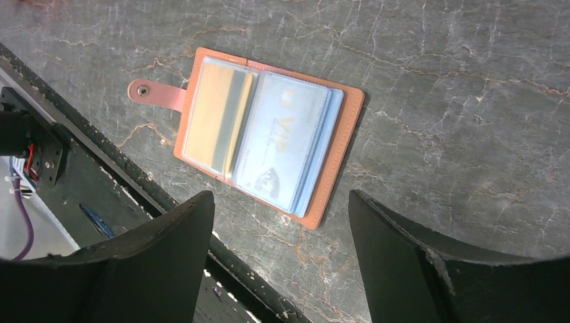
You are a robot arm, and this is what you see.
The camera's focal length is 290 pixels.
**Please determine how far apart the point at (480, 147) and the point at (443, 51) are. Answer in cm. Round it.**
6 cm

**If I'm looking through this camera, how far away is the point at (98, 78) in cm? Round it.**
34 cm

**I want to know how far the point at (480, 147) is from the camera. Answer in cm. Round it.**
17 cm

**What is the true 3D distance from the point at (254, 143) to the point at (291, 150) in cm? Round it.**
3 cm

